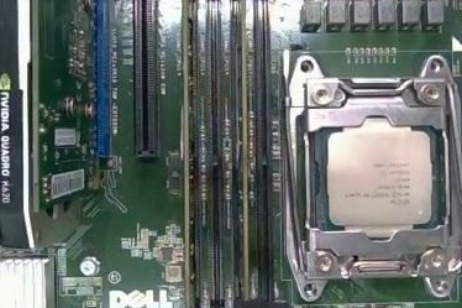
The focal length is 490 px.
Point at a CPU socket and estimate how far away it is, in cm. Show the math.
Location: (377, 172)
Opposite edges: (374, 78), (378, 276)
Span in the image = √((378 - 374)² + (276 - 78)²) = 198 px
Physical span ≈ 8.2 cm
Distance from the camera = focal length × physical span / span in the image = 490 × 8.2 / 198 = 20.3 cm
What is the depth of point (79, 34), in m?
0.173
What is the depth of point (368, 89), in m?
0.204
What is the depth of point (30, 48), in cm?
13.7
